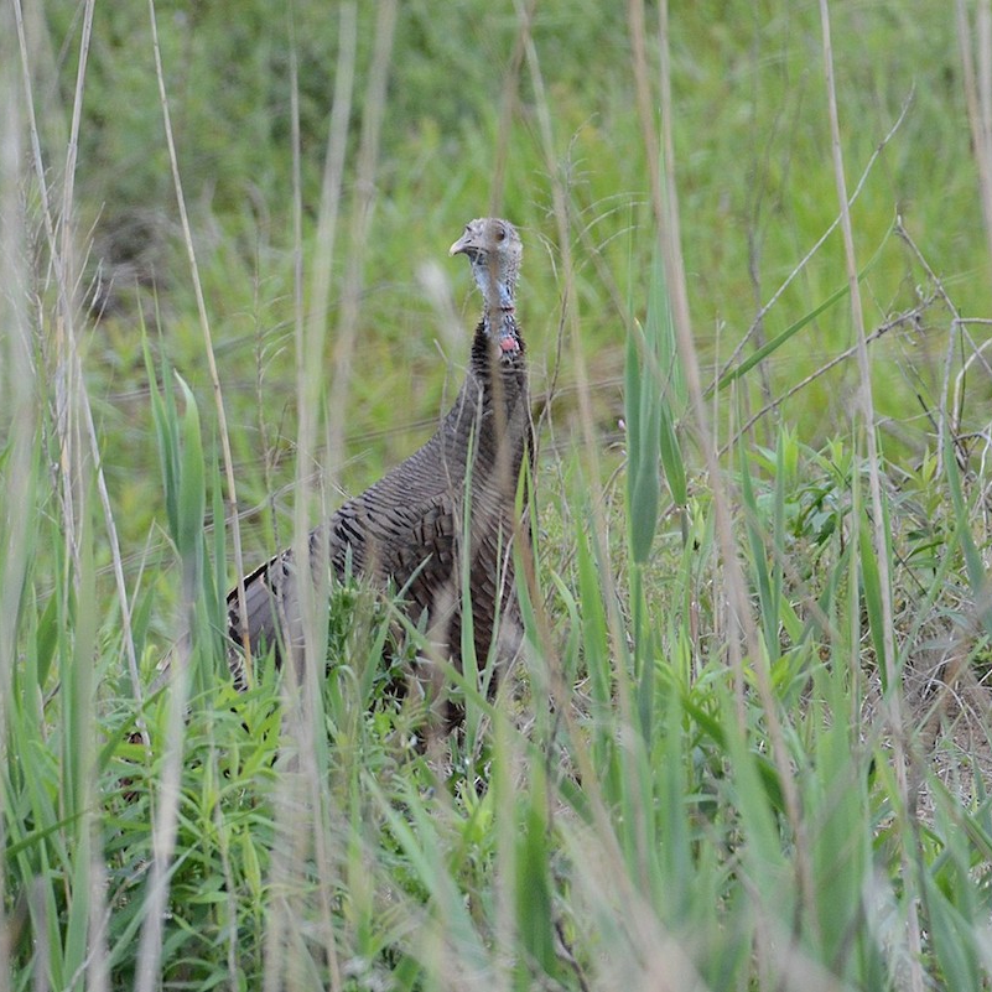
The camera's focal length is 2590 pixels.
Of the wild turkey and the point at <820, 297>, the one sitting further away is the point at <820, 297>.
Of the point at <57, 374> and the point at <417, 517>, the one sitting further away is the point at <417, 517>.
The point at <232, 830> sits 2.68 m from the camera.
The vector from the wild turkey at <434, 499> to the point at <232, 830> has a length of 1.17 m.
